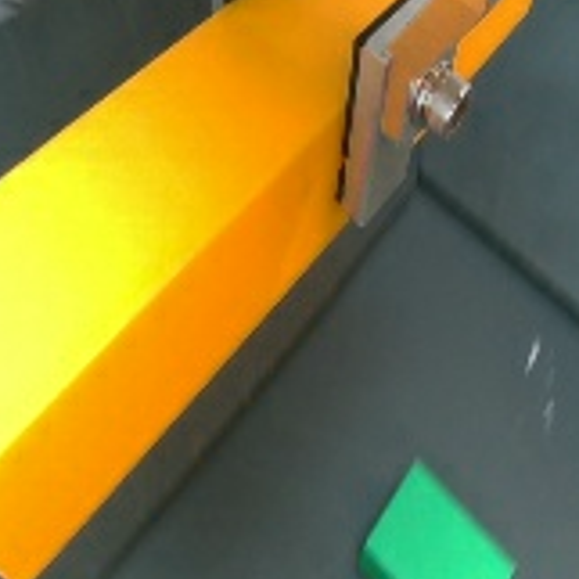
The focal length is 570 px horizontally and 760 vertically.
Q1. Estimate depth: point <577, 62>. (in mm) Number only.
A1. 367

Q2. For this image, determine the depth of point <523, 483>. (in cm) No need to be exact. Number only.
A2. 34

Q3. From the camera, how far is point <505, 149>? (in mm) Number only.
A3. 394

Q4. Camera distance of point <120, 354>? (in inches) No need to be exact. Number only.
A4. 4

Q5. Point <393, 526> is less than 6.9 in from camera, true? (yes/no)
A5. no

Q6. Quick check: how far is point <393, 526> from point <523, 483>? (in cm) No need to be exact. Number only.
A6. 9

